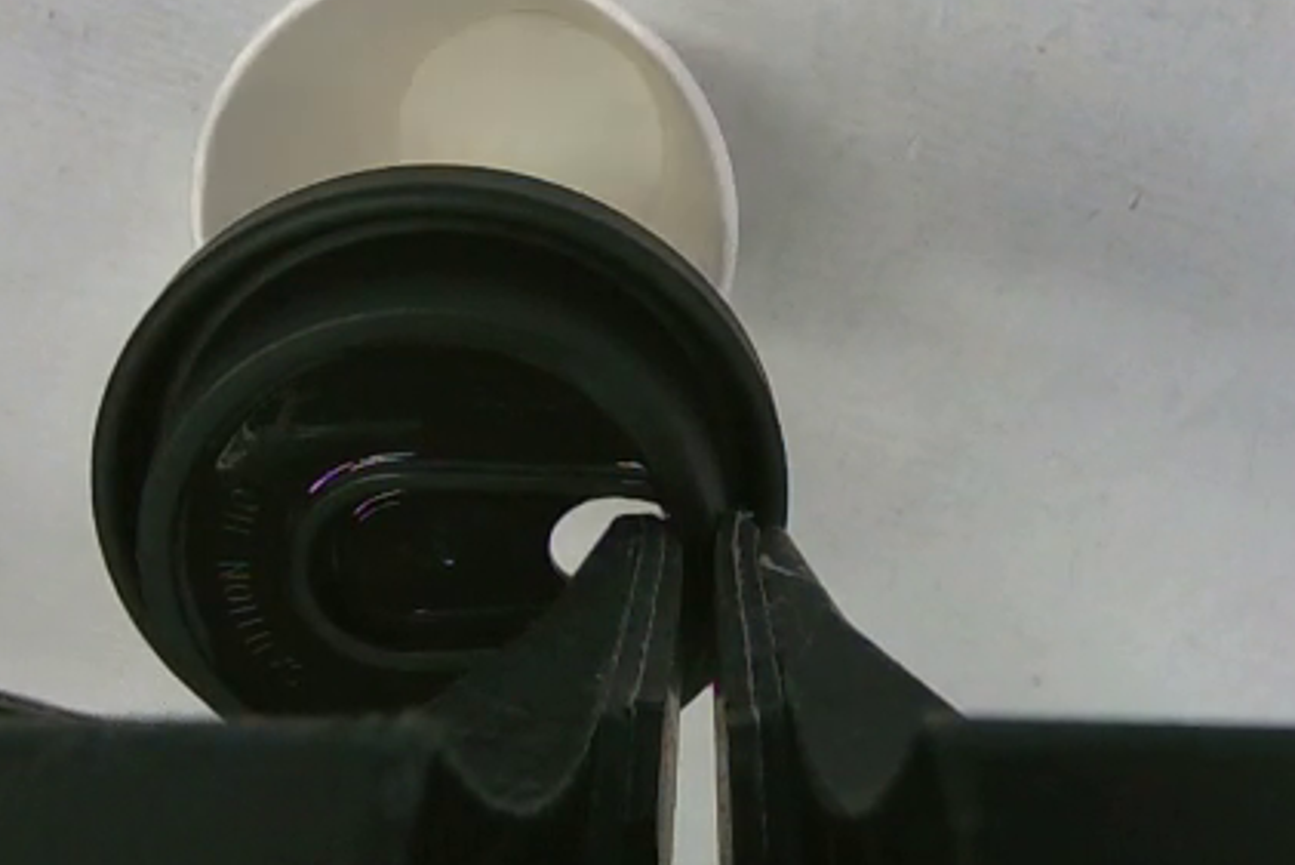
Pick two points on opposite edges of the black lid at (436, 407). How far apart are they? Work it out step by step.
True size ≈ 7.9 cm
Edges: (112, 570), (695, 278)
Size in the image = √((695 − 112)² + (570 − 278)²) = 652 px
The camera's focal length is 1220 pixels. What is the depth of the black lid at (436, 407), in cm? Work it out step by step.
Distance = focal length × true size ÷ size in the image = 1220 × 7.9 ÷ 652 = 14.8 cm
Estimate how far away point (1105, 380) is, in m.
0.299
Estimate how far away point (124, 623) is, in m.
0.323
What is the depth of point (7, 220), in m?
0.289
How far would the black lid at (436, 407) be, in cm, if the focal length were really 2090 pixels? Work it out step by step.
Distance = focal length × true size ÷ size in the image = 2090 × 7.9 ÷ 652 = 25.3 cm
